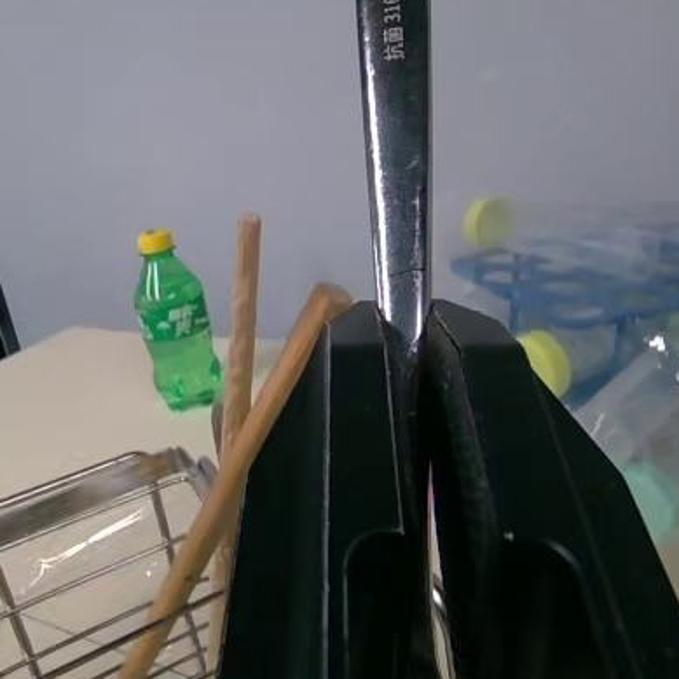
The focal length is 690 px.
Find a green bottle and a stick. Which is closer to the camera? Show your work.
Green bottle: pixel (170, 301), depth ≈ 59.9 cm
Stick: pixel (215, 519), depth ≈ 18.2 cm
Depths: 18.2 < 59.9
Closer to the camera: stick
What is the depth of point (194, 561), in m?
0.188
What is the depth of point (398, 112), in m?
0.098
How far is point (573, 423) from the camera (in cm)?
6.8
